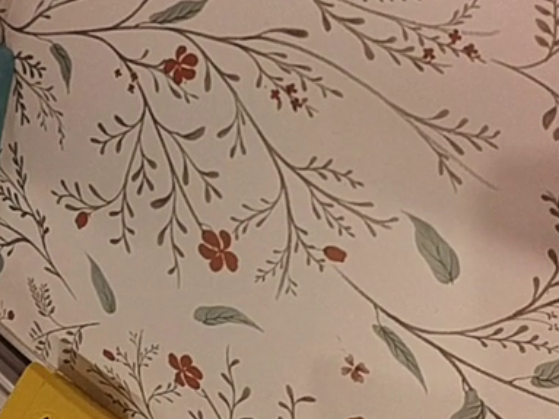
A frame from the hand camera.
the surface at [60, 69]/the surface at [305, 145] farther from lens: The surface at [60, 69].
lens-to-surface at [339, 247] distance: 6.7 inches.
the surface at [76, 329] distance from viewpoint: 9.6 inches.
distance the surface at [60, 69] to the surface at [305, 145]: 5.1 inches.
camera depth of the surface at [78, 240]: 9.0 inches.
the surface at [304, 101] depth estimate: 6.6 inches.
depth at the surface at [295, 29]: 6.4 inches.
